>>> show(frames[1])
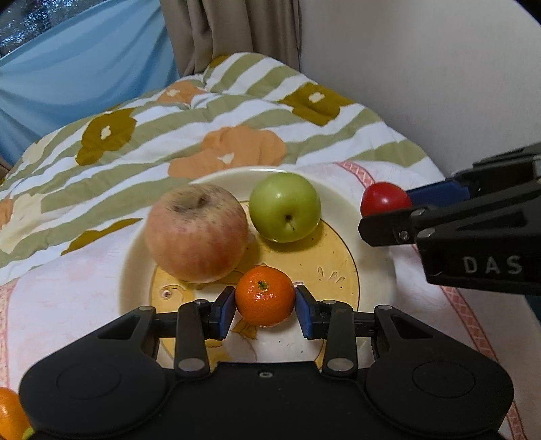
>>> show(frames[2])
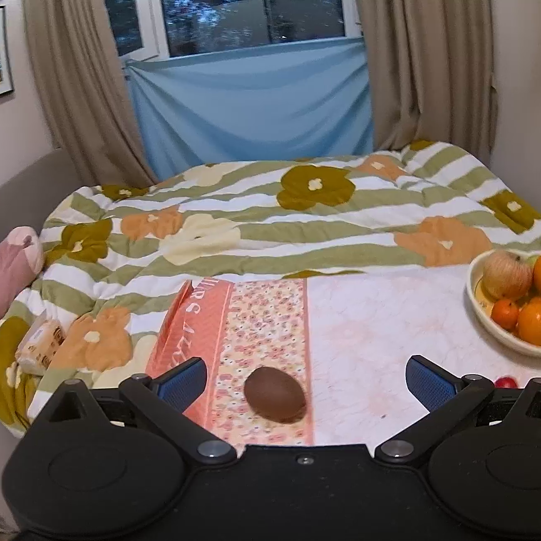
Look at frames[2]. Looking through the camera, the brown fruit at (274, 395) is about eleven inches away.
